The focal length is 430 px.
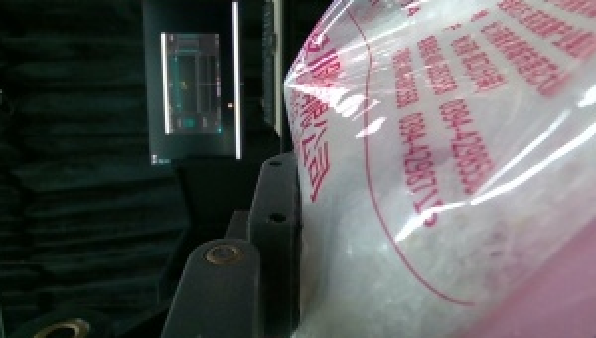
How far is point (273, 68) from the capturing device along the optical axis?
4.752 ft

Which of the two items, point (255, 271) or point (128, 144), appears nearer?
point (255, 271)

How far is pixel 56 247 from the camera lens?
2.049 metres

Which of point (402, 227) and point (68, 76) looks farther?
point (68, 76)

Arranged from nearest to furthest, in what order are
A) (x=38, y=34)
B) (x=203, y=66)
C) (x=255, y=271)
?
(x=255, y=271), (x=203, y=66), (x=38, y=34)

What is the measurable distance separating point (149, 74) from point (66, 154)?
64.7cm

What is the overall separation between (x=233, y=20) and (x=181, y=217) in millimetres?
929

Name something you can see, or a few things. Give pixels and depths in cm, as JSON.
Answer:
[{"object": "lit monitor", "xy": [191, 80], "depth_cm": 165.5}]

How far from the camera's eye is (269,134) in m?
1.921

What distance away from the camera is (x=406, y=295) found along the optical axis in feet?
0.225

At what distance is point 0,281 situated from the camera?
2075 millimetres

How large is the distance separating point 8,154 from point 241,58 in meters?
1.164

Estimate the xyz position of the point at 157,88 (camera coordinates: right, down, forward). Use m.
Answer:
(-0.521, -0.299, 1.656)

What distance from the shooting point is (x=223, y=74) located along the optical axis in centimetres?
165.6

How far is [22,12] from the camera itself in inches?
73.51

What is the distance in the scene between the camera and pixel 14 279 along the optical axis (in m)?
2.075

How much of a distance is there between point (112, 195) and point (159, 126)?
0.542 m

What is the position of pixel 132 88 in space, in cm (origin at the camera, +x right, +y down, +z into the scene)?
(-71.6, -34.7, 192.3)
